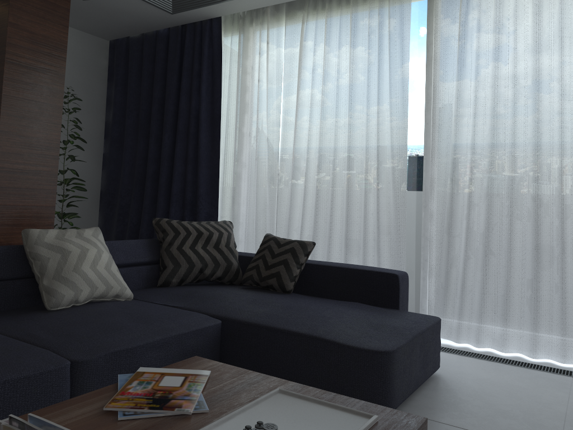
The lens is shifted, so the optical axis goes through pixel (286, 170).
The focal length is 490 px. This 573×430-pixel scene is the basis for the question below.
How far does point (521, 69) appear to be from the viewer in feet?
10.4

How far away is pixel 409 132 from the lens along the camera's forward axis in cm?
369

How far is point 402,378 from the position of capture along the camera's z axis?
214cm

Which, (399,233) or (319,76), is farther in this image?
(319,76)

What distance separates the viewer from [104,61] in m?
5.30

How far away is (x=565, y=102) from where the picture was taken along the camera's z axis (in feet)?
9.88

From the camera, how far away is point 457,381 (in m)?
2.56

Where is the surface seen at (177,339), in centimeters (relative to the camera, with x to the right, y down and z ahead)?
(-47, 74, 216)

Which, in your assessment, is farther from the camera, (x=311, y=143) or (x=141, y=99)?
(x=141, y=99)

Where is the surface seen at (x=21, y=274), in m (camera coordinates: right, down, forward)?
(-1.33, 0.52, 2.48)

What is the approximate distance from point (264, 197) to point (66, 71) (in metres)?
2.44

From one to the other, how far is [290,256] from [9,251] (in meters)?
1.57

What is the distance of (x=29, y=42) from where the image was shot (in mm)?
3537

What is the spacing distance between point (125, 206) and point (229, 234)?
200 cm

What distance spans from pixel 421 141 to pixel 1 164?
9.69 feet

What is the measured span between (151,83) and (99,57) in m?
0.74

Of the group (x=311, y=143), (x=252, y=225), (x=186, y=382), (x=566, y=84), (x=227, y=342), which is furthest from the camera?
(x=252, y=225)

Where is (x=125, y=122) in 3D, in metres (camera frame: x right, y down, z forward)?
(-1.69, -0.51, 5.19)

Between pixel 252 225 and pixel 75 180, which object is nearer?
pixel 252 225

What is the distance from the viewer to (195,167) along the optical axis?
4.62 meters

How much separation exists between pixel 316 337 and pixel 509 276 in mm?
1548

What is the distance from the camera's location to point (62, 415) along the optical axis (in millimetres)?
1200

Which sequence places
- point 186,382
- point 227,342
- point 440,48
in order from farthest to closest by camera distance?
point 440,48 → point 227,342 → point 186,382
